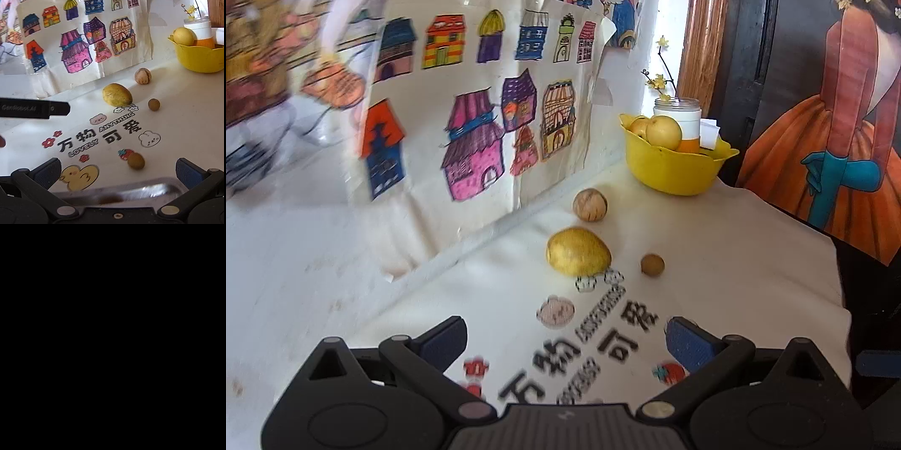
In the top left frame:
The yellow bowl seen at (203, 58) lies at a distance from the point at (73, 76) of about 354 mm.
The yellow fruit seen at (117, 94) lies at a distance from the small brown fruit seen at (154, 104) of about 85 mm.
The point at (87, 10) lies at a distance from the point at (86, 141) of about 316 mm.
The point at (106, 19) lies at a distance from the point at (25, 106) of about 363 mm.
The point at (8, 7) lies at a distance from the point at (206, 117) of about 508 mm.
